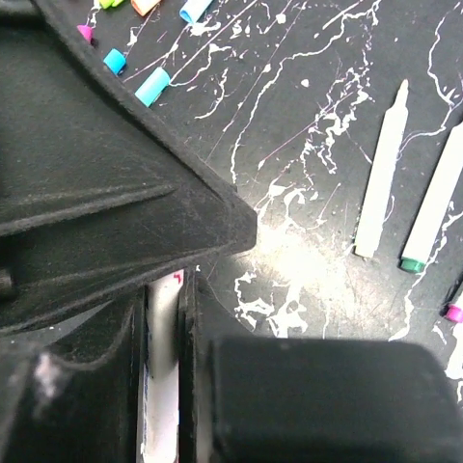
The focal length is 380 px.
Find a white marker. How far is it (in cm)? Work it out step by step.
Position in the image: (394, 121)
Edge pixels: (363, 255), (404, 80)
Size in pixels = sqrt((404 - 363)**2 + (255 - 80)**2) = 180 px
True size ~ 11.3 cm
Depth = focal length * true size / size in pixels = 380 * 11.3 / 180 = 23.9 cm
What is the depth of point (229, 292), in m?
0.24
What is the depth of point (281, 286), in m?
0.24
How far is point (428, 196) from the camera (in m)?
0.23
